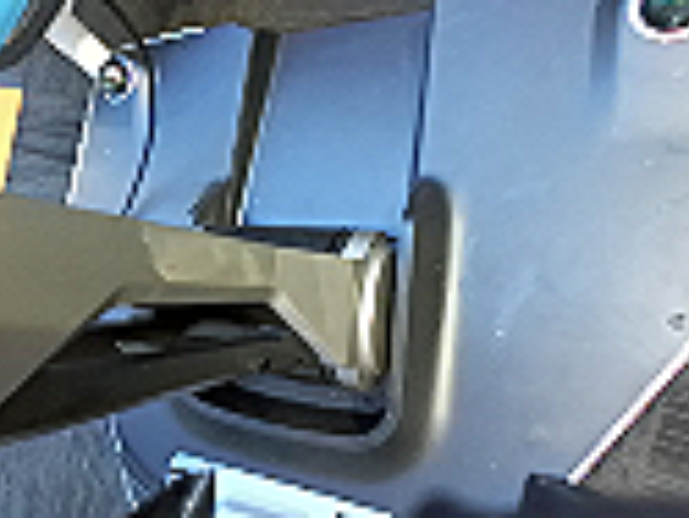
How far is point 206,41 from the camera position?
53.4cm

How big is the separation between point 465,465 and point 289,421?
145 millimetres

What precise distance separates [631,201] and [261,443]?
35.2 cm

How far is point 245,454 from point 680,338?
0.346 metres

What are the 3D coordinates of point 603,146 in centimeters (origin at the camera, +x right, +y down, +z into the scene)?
(19.3, -8.5, 38.8)

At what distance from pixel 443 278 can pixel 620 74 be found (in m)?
0.202

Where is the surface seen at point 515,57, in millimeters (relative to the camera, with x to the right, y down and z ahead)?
(141, -168, 422)

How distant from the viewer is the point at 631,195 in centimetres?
37.6

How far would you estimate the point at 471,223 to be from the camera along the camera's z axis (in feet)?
1.330

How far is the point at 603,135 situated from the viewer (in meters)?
0.390

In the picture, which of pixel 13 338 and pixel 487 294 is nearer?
pixel 13 338

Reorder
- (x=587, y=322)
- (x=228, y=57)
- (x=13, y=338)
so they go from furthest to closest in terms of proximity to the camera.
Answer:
(x=228, y=57) > (x=587, y=322) > (x=13, y=338)

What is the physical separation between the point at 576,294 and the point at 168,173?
40.9 cm

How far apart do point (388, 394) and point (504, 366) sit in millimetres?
89

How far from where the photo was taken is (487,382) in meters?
0.380

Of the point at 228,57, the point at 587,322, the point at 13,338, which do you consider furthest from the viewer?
the point at 228,57

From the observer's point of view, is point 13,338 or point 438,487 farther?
point 438,487

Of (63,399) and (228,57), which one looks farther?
(228,57)

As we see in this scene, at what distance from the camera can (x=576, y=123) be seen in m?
0.397

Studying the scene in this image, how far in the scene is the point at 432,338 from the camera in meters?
0.393

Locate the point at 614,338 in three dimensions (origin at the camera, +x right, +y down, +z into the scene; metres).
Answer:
(0.188, 0.056, 0.363)

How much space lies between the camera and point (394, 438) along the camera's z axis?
1.279 ft

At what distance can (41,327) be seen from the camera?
128 millimetres
